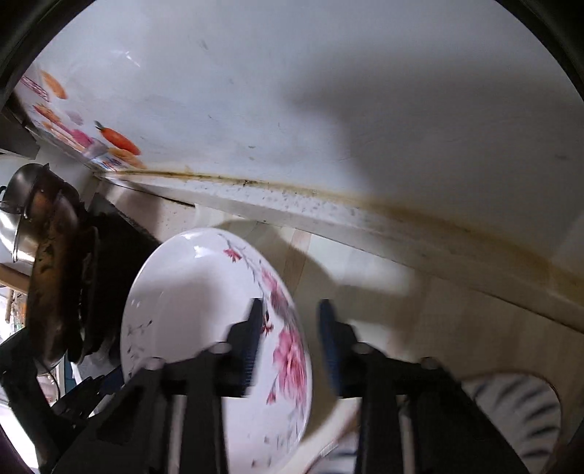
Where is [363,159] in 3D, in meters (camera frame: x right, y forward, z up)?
(0.028, 0.079, 0.034)

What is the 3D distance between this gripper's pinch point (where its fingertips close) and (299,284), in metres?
0.025

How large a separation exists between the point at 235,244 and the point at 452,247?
136 mm

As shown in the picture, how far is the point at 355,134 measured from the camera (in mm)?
68

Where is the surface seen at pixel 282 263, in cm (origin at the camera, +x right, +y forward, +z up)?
(-0.5, 15.9, -1.1)

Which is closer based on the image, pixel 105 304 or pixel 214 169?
pixel 214 169

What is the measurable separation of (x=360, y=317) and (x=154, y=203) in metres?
0.296

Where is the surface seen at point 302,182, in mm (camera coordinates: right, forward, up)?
(7, 119, 35)

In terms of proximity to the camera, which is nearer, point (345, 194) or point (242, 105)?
point (242, 105)

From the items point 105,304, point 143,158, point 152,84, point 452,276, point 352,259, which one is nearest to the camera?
point 152,84

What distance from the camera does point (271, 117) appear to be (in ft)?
0.250

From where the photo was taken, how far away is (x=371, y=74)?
4.2 cm

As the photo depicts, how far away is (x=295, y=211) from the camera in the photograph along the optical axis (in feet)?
0.423

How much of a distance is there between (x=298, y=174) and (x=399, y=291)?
0.293ft

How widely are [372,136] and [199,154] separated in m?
0.116

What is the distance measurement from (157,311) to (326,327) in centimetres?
18.7

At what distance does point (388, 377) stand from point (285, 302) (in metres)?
0.074

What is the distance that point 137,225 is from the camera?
280mm

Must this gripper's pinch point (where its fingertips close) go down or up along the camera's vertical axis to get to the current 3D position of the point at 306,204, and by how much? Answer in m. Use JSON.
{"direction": "up", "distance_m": 0.061}

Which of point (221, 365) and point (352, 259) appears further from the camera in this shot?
point (352, 259)

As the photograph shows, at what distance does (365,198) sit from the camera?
0.107 metres

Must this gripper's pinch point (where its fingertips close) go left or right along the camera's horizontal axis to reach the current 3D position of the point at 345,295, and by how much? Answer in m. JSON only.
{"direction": "right", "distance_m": 0.033}

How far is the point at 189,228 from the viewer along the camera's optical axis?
0.220 metres

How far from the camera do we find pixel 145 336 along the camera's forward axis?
0.186 metres

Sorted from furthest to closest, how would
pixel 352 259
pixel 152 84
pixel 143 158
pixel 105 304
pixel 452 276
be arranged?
pixel 105 304 > pixel 143 158 > pixel 352 259 > pixel 452 276 > pixel 152 84

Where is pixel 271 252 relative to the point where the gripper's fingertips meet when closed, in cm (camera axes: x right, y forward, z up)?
(-1.5, 3.6, 3.3)

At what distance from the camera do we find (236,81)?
0.061 meters
